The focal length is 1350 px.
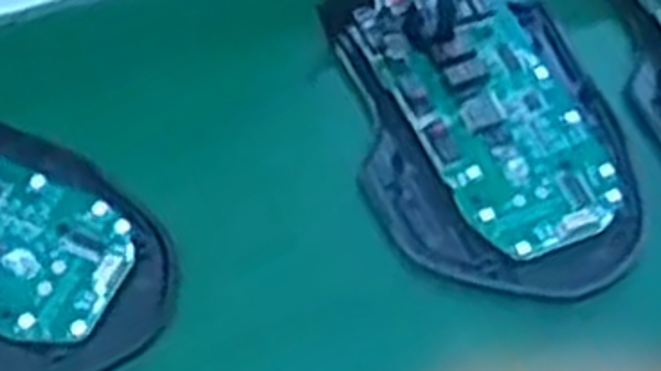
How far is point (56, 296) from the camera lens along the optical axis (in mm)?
347

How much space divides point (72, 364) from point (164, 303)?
29mm

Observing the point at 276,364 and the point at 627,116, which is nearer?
the point at 276,364

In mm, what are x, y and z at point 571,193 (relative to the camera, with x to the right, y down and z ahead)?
(66, 2, 371)

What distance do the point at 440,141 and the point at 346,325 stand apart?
0.196 feet

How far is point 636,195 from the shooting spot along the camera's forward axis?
1.230ft

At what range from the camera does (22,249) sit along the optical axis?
1.157 feet

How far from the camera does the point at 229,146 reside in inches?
15.17

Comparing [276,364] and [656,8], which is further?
[656,8]

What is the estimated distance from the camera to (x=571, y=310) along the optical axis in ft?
1.17

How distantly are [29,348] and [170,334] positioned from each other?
1.42 inches

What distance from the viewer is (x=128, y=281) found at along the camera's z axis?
35.3cm

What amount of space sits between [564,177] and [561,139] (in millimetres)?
13

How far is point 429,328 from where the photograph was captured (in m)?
0.35

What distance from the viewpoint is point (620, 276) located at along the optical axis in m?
0.36

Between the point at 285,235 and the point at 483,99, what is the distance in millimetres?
69

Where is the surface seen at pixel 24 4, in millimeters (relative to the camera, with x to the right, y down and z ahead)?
(-93, -55, 406)

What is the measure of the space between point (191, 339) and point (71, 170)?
0.198 ft

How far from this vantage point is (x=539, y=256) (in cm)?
36.1

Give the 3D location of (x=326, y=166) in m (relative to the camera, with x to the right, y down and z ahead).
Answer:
(-0.001, -0.005, 0.381)
